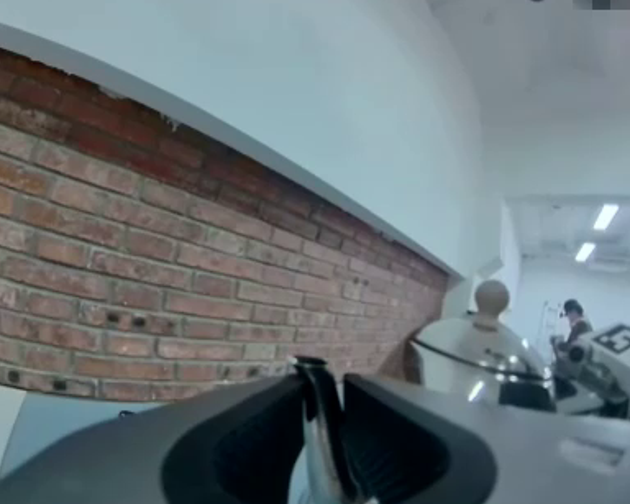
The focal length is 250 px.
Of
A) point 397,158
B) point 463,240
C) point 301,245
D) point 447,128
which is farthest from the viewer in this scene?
point 463,240

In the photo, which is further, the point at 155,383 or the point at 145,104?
the point at 155,383

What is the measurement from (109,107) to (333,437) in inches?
25.48

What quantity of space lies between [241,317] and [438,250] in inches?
39.52

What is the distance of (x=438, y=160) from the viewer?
1145 millimetres

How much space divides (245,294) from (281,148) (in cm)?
37.8

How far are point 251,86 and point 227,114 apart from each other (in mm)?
95

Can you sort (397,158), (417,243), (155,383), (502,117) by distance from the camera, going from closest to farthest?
(155,383)
(397,158)
(417,243)
(502,117)

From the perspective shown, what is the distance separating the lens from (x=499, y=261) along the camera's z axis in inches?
63.04

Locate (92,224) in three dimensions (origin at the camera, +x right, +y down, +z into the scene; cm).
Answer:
(-43.9, -5.9, 39.4)

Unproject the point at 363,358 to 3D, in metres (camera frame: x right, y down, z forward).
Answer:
(0.215, 0.474, 1.035)

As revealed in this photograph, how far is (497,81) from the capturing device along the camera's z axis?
65.76 inches

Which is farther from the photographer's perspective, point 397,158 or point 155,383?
point 397,158

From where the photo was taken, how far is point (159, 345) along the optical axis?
493 mm

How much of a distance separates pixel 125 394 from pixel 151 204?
0.436 meters

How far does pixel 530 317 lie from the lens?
4.766 meters

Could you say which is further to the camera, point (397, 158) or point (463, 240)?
point (463, 240)

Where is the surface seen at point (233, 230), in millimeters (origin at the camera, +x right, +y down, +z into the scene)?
(-204, -55, 608)

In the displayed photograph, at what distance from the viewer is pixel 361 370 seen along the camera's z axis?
3.400 feet

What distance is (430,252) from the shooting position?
1120 mm

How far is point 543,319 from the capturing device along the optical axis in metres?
4.537

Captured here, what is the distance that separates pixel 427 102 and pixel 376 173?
63.7cm

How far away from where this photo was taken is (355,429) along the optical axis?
0.090 metres
